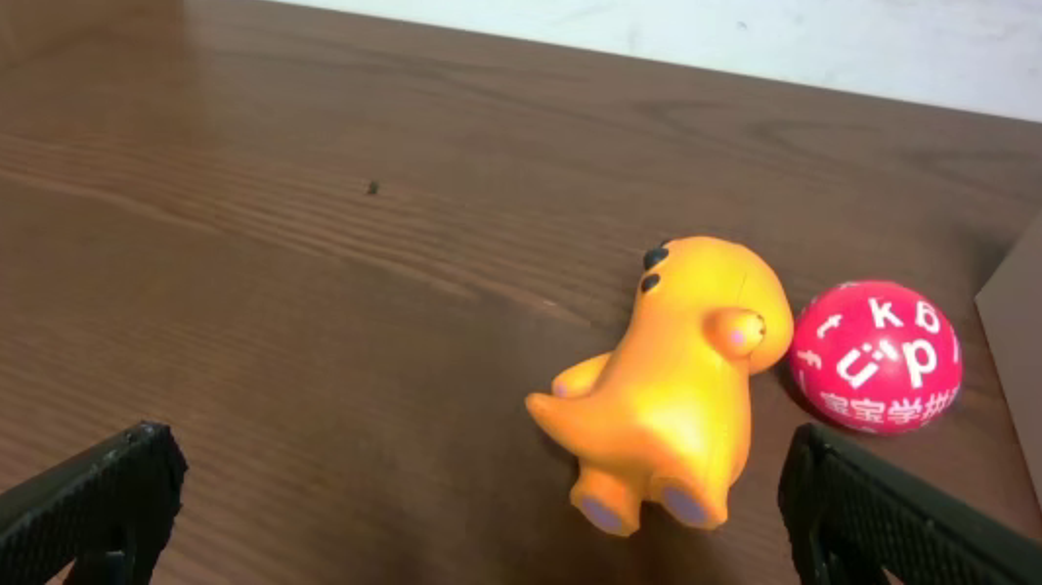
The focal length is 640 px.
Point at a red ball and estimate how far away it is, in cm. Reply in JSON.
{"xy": [876, 347], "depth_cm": 24.5}
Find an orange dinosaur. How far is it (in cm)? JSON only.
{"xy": [646, 411], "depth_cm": 21.0}
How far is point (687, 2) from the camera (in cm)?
54.6
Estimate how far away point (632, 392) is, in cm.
21.7
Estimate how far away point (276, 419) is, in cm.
27.4
